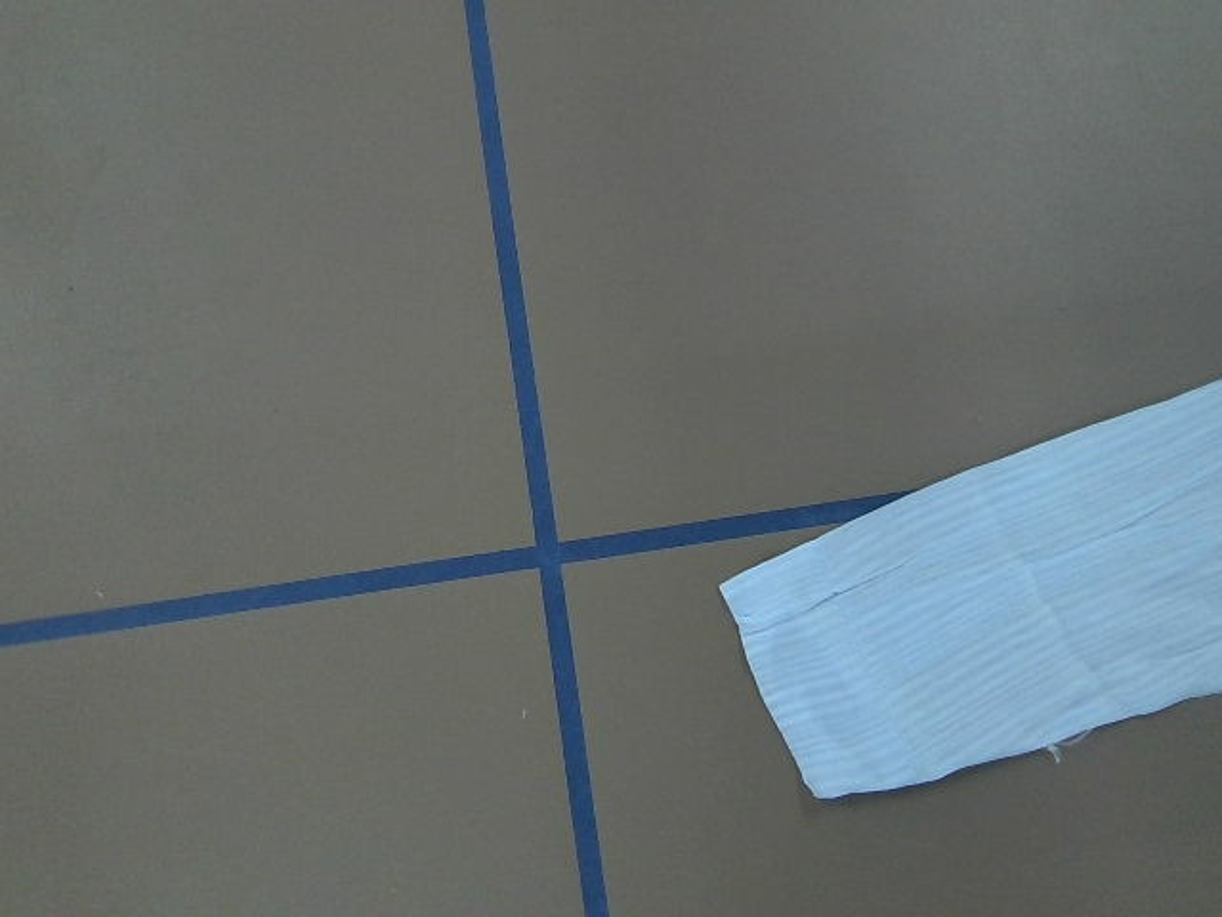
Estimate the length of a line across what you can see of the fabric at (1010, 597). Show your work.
Actual size ~ 12.1 cm
Edge pixels: (966, 472), (1061, 739)
Size in the image = sqrt((1061 - 966)**2 + (739 - 472)**2) = 283 px
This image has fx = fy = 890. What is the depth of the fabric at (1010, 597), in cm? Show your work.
Depth = focal length * actual size / size in the image = 890 * 12.1 / 283 = 38.1 cm
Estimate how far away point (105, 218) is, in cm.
42.6
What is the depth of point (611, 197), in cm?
42.8
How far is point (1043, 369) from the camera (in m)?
0.413
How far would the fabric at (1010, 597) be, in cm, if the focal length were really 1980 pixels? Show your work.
Depth = focal length * actual size / size in the image = 1980 * 12.1 / 283 = 84.7 cm
